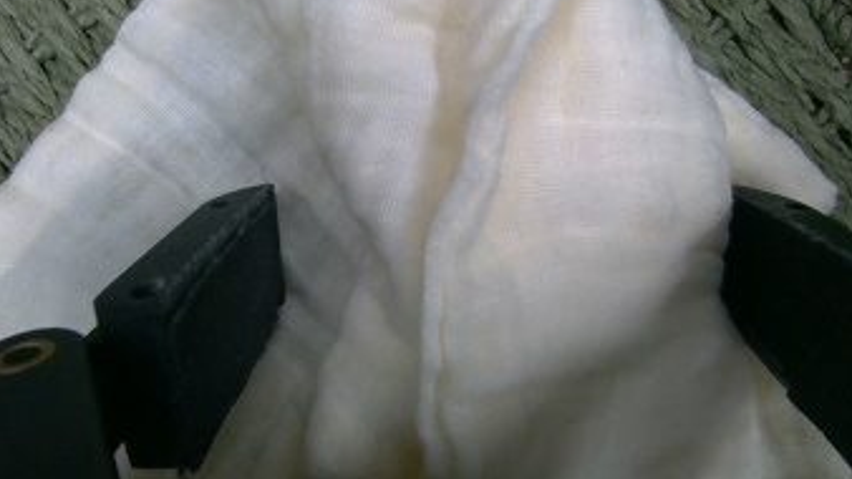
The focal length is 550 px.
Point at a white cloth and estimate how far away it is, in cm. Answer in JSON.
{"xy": [402, 51], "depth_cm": 8.2}
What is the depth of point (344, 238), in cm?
9.0
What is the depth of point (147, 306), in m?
0.061
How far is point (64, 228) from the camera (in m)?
0.104
